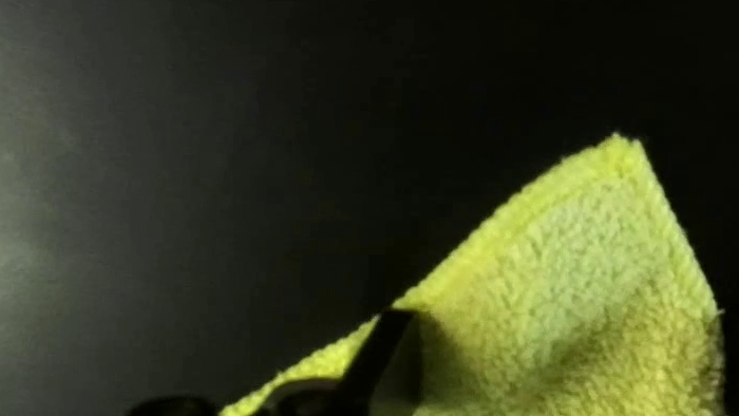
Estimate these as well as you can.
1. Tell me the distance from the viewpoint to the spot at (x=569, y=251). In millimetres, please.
153
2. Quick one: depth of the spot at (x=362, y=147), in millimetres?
155
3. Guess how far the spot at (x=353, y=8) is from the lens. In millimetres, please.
150
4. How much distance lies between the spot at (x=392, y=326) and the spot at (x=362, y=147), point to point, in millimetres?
36
